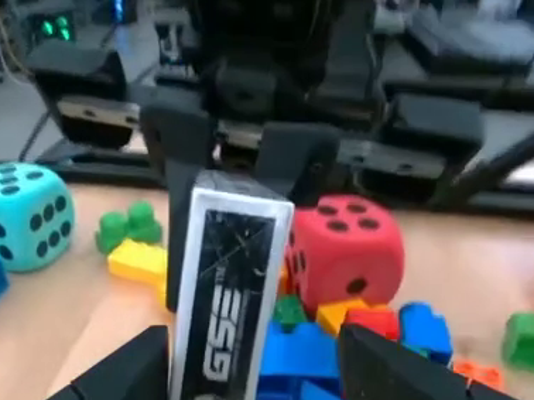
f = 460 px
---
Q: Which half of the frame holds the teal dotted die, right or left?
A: left
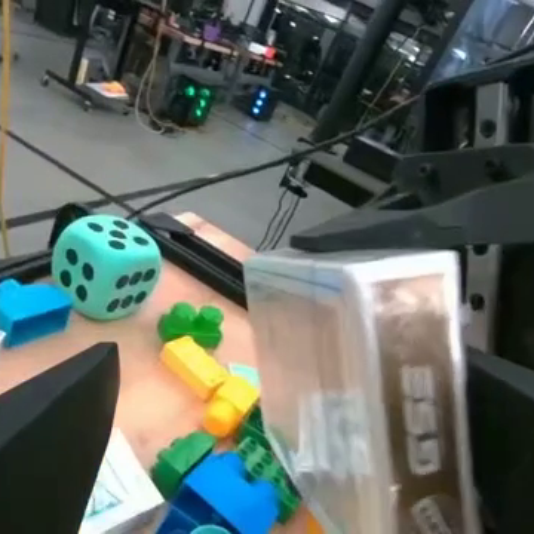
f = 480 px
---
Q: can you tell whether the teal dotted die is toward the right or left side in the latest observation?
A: left
